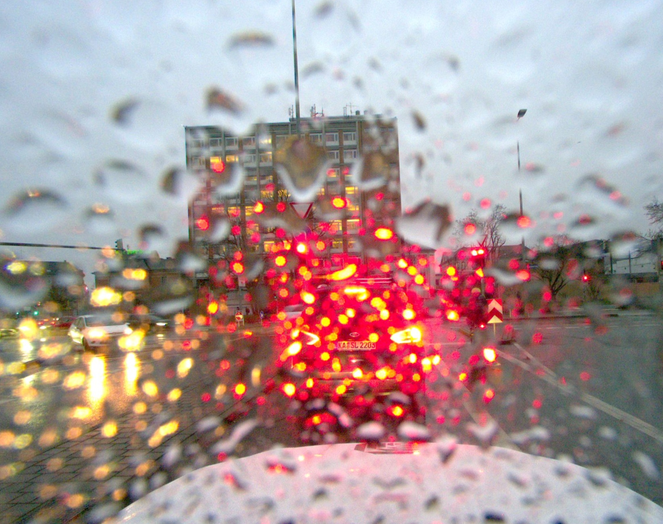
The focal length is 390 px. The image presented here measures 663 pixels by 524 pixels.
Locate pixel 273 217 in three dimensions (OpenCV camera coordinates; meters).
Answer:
(-1.77, -1.38, 13.08)

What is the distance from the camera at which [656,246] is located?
2175cm

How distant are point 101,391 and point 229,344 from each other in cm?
1307

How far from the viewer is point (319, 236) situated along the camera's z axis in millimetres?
13109

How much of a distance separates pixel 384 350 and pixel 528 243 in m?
11.8

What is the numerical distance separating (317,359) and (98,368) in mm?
15156

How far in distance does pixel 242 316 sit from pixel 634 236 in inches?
1774

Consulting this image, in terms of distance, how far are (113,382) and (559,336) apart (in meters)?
17.0

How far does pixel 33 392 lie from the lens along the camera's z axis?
7916 millimetres

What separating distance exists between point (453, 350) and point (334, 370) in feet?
27.5

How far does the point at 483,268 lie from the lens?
12.0 metres

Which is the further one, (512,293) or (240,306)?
(240,306)

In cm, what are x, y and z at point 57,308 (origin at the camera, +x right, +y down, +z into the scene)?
(-4163, 733, 6583)

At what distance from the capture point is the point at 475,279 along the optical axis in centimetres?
1208

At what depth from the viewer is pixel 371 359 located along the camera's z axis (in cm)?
467

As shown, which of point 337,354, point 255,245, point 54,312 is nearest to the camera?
point 337,354

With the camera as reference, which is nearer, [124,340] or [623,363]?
[623,363]

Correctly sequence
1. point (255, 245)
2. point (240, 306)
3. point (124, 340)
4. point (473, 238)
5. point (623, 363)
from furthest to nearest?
point (240, 306)
point (124, 340)
point (473, 238)
point (255, 245)
point (623, 363)

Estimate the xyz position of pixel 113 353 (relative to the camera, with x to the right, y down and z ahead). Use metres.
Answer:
(-8.72, 3.73, 16.88)

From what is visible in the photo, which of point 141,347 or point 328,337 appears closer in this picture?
point 328,337

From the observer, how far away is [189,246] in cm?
8284

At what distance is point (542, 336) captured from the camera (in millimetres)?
11061

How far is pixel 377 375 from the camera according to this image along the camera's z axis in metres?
4.66
